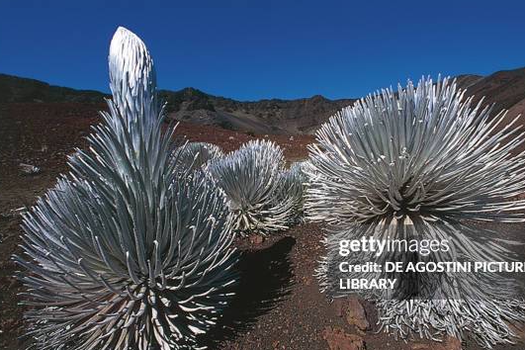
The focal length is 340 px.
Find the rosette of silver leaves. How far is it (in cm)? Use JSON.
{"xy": [424, 199], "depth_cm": 68.3}
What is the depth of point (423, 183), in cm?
68.0
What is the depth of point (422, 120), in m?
0.703
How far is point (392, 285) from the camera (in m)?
0.757
